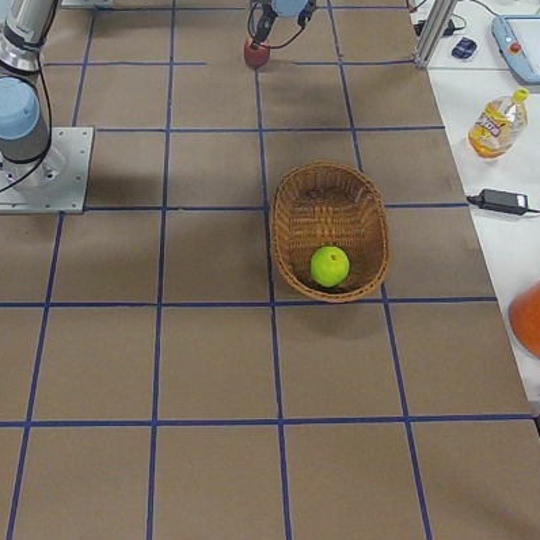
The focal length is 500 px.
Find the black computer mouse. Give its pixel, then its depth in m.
(466, 48), 1.523 m
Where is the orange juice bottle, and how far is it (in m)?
(499, 126), 1.263 m
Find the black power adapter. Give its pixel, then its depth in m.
(499, 201), 1.256 m
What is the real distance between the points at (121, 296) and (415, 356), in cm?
61.7
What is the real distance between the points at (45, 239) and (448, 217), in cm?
92.9
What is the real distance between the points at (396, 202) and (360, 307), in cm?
29.1
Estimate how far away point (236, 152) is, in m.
1.263
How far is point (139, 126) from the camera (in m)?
1.304
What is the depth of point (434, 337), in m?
1.023
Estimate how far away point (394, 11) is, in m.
1.524
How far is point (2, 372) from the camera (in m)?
0.993
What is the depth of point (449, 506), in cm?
87.0
